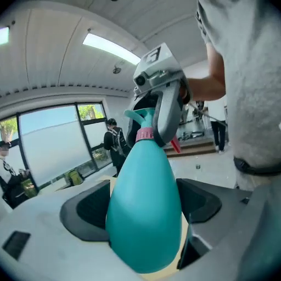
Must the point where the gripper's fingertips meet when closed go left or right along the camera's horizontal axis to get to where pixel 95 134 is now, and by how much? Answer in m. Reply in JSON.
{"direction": "left", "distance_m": 1.462}

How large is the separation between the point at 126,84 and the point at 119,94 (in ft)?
1.543

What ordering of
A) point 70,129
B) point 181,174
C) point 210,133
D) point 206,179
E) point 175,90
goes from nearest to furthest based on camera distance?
point 175,90, point 206,179, point 181,174, point 70,129, point 210,133

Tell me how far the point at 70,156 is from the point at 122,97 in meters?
2.891

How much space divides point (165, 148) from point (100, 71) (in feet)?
10.260

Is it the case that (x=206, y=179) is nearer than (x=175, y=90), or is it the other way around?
(x=175, y=90)

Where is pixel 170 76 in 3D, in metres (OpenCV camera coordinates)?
(0.045, -0.096, 0.100)

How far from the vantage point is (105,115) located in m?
2.844

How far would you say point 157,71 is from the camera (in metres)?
0.107

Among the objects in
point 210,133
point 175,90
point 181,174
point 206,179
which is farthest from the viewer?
point 210,133

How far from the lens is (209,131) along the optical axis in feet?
8.430

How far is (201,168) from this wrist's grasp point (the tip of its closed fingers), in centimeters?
196.5

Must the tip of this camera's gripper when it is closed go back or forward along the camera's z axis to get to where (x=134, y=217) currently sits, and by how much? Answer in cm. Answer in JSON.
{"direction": "back", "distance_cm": 4.5}

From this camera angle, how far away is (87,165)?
2192 millimetres

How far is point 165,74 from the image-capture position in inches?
3.92

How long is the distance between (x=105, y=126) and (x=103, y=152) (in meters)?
0.933

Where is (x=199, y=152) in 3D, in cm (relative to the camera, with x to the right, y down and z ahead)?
(161.2, 32.3, 194.5)

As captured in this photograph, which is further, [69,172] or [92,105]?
[92,105]

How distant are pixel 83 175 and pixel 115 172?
0.960 m

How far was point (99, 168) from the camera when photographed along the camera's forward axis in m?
2.428

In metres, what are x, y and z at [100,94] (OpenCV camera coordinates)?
(-1.370, -1.550, 2.442)

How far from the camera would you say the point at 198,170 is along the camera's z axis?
4.857 ft

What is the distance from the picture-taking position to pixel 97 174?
6.989 feet

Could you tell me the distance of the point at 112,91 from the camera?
2.750m

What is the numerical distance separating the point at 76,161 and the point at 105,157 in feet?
2.961

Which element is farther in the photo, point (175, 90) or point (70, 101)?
point (70, 101)

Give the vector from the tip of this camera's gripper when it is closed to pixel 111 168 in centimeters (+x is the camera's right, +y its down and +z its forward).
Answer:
(-90.9, 81.2, 233.2)
